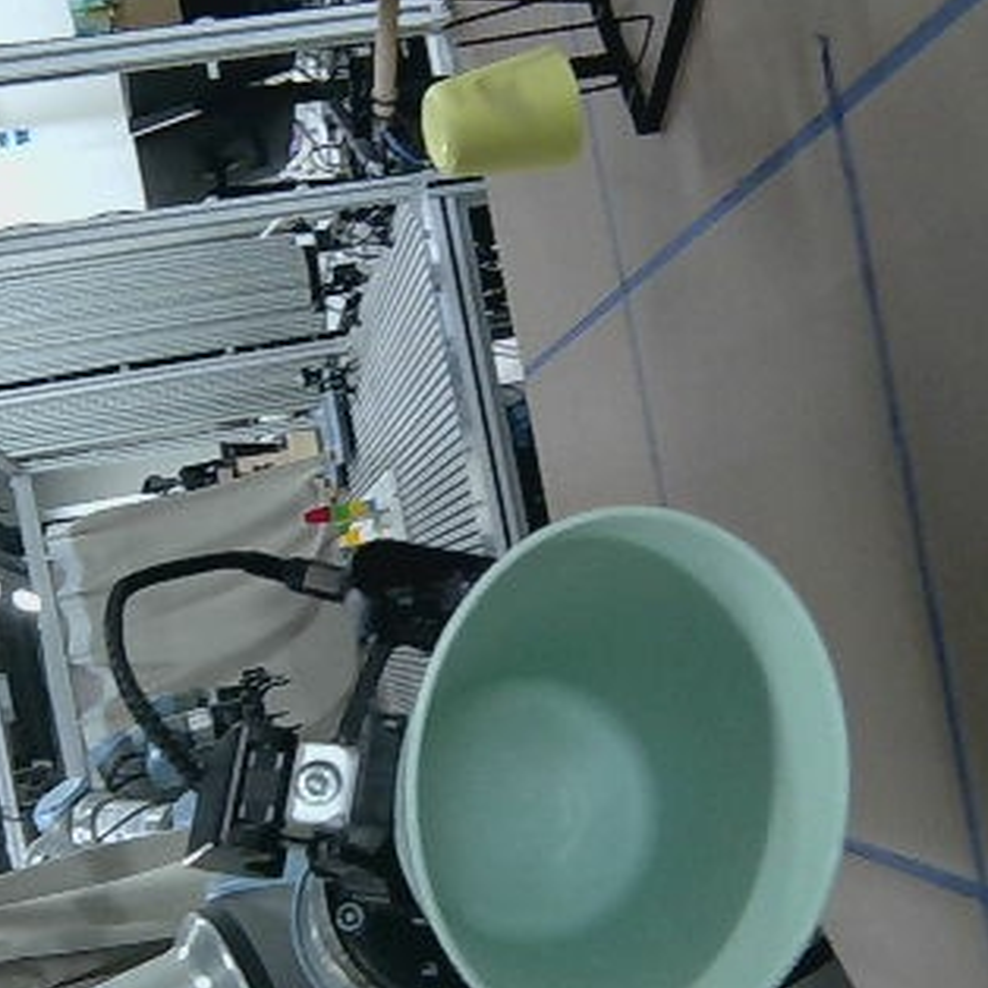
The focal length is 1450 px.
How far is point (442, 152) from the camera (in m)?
0.904
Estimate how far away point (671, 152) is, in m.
0.966
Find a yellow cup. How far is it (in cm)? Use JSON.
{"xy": [508, 117], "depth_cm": 89.0}
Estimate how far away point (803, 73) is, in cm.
75.3
